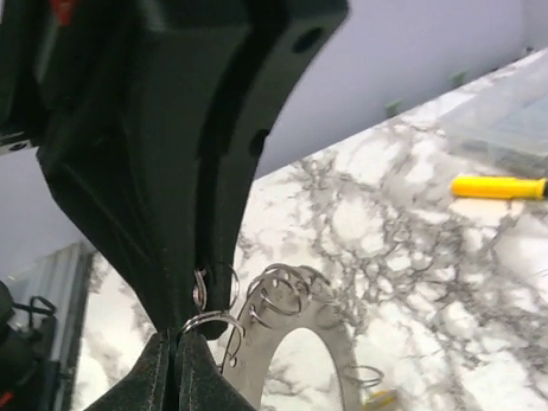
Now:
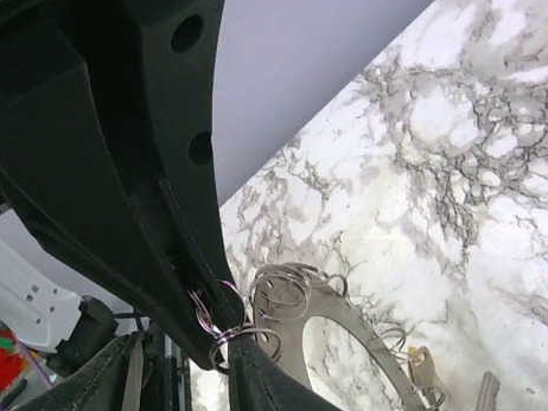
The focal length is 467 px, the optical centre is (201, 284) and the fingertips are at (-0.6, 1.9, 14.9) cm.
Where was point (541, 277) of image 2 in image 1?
[407, 375]
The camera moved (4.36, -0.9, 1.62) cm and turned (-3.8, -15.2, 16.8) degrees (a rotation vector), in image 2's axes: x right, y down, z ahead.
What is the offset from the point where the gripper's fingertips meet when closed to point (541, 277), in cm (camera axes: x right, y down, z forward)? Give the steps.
Same point in image 1: (407, 375)
Lens distortion: small
Corrected for the turn = (407, 375) rotated by (3.8, 15.2, -16.8) degrees = (593, 263)
Shift in x = 593 − 541 = 52 px
Pixels from centre = 593 − 201 = 392 px
Depth = (focal length × move right − pixels from centre × move ahead) ÷ shift = (467 × 4.36 − 392 × 1.62) ÷ 52 = (2036.12 − 635.04) ÷ 52 = 1401.08 ÷ 52 = 26.9 cm
Right of the camera ≈ 19.9 cm
Down from the camera ≈ -0.4 cm
From the fingertips = (right, down, depth) − fingertips = (19.9, -0.4, 26.9) − (-0.6, 1.9, 14.9) = (20.5, -2.3, 12.0) cm
If I closed now, would that point be between the fingertips? no
